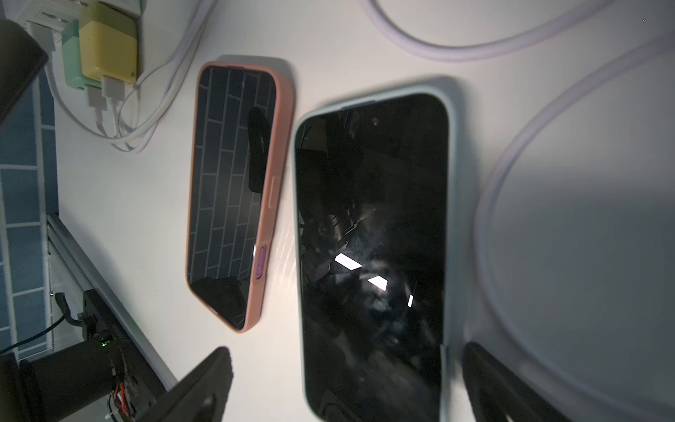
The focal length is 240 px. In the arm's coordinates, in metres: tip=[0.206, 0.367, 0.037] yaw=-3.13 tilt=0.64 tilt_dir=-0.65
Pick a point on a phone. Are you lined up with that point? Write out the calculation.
Phone: pixel (244, 94)
Spot straight below the gripper: (356, 337)
Offset right in the image: about -0.065 m
Offset up in the image: about 0.109 m
Image right, in the arm's axes = (cos(yaw), sin(yaw)) = (cos(-3.13), sin(-3.13)) = (-1.000, -0.012)
Image up, in the arm's axes = (-sin(yaw), cos(yaw)) = (0.012, -1.000)
Move = offset right * image right + offset up * image up = -0.065 * (-1.000, -0.012) + 0.109 * (0.012, -1.000) = (0.066, -0.108) m
Goal = tip + move = (0.206, 0.367) + (0.066, -0.108) = (0.272, 0.259) m
Length of the move = sqrt(0.066^2 + (-0.108)^2) = 0.127 m
Lined up (within 0.02 m)? 0.127 >= 0.02, so no
